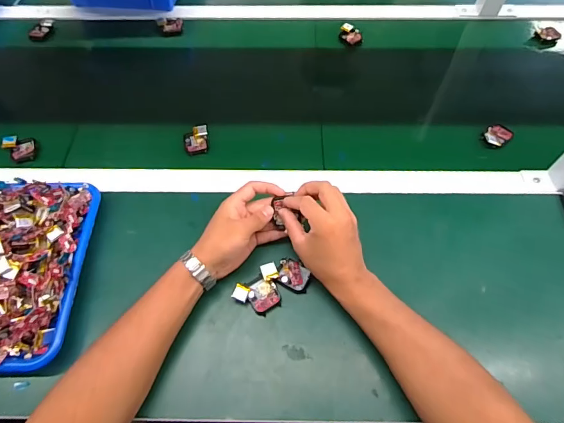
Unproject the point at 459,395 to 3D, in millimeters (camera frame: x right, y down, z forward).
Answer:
(169, 175, 354)

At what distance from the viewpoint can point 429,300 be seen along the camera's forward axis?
1.527ft

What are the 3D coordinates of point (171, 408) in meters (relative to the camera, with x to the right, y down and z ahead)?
(-0.119, 0.213, 0.404)

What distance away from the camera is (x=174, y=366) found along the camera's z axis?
426mm

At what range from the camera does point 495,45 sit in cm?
79.0

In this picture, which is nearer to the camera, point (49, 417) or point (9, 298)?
point (49, 417)

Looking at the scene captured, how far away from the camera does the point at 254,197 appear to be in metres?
0.476

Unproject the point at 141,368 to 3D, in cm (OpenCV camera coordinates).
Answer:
(-14.5, 16.3, 38.9)

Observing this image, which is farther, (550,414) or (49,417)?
(550,414)

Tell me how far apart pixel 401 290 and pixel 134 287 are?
0.349 m

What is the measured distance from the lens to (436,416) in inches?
14.25

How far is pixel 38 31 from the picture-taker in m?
0.732

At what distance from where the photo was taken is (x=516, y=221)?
20.10 inches

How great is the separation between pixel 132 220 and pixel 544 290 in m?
0.548

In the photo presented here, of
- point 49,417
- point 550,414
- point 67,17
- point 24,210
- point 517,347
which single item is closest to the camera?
point 49,417

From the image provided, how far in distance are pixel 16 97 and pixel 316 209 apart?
68.66 inches

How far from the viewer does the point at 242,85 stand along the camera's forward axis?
0.817 m

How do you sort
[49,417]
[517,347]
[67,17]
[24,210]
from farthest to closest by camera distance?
1. [67,17]
2. [24,210]
3. [517,347]
4. [49,417]

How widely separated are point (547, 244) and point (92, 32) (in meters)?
0.932

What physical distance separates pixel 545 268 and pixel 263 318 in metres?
0.370

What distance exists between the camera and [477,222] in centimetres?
51.1

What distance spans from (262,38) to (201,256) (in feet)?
1.767

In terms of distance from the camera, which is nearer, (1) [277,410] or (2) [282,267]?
(1) [277,410]
